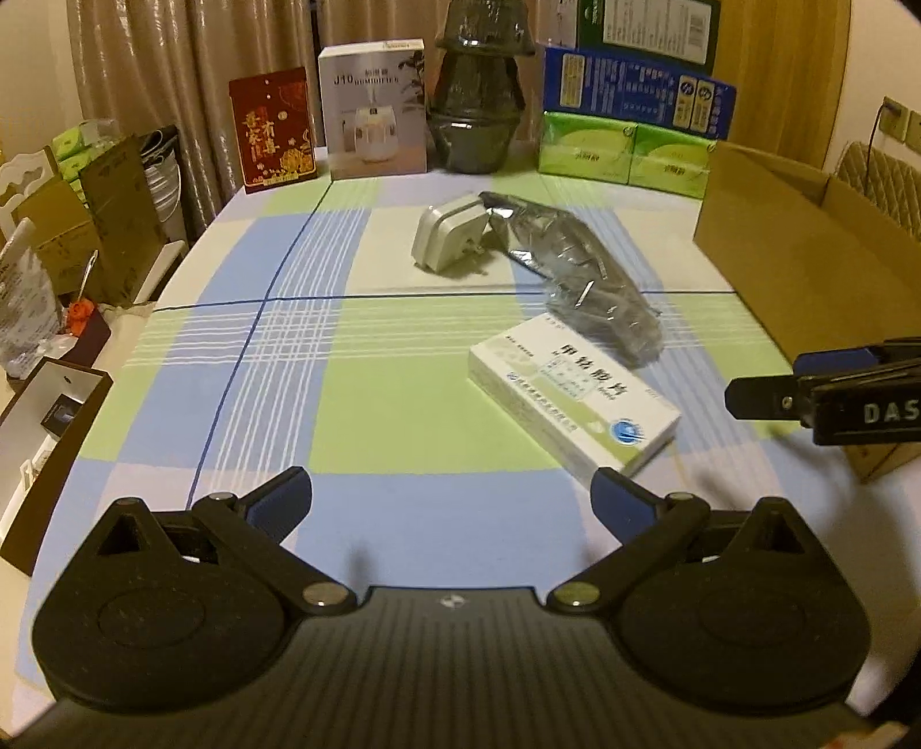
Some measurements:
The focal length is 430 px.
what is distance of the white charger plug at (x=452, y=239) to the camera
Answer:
33.4 cm.
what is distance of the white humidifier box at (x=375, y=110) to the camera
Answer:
46.0 cm.
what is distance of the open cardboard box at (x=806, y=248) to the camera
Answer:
24.4 cm.
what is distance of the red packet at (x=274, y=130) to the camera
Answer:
45.2 cm.
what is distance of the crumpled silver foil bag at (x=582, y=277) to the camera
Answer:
28.6 cm.
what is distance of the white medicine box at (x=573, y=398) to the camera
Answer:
23.1 cm.
